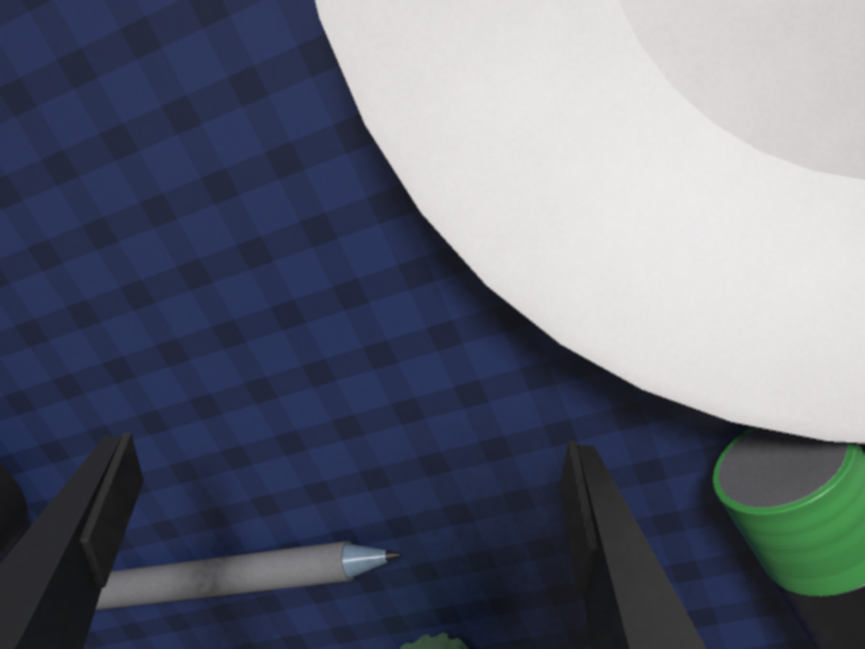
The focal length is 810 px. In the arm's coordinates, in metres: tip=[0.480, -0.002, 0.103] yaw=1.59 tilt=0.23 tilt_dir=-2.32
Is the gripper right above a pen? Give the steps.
Pen: pixel (241, 573)
Where the gripper would land: (381, 385)
Gap right in the picture ~ -0.032 m
Gap up in the picture ~ -0.051 m
Picture right, in the arm's axes = (cos(yaw), sin(yaw)) = (cos(1.59), sin(1.59)) = (-0.019, 1.000)
Picture up, in the arm's axes = (-sin(yaw), cos(yaw)) = (-1.000, -0.019)
Move = gap right * picture right + gap up * picture up = -0.032 * (-0.019, 1.000) + (-0.051) * (-1.000, -0.019) = (0.052, -0.031) m
Target = tip + move = (0.480, -0.002) + (0.052, -0.031) = (0.532, -0.033) m
Length of the move = sqrt(0.052**2 + (-0.031)**2) = 0.061 m
Lined up (within 0.02 m)? 0.061 >= 0.02, so no
